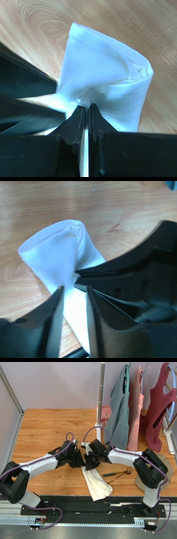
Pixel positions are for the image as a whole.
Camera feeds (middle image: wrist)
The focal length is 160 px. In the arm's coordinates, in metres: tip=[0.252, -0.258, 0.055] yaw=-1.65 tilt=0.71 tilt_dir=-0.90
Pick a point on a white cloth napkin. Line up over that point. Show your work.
White cloth napkin: pixel (60, 255)
Going straight down, the gripper lands at: (51, 270)
Offset right in the image ≈ -0.005 m (measured parallel to the ground, though from here the point appears right of the landing spot)
Offset up in the image ≈ 0.031 m
Image right, in the arm's axes = (cos(yaw), sin(yaw)) = (cos(-1.65), sin(-1.65)) = (-0.079, -0.997)
Image up, in the arm's axes = (-sin(yaw), cos(yaw)) = (0.997, -0.079)
Move = offset right × image right + offset up × image up = -0.005 × (-0.079, -0.997) + 0.031 × (0.997, -0.079) = (0.031, 0.003) m
Target = tip + move = (0.252, -0.258) + (0.031, 0.003) = (0.283, -0.255) m
Length of the move = √(0.031² + 0.003²) = 0.031 m
Lined up to begin with (within 0.02 m)? 0.031 ≥ 0.02, so no
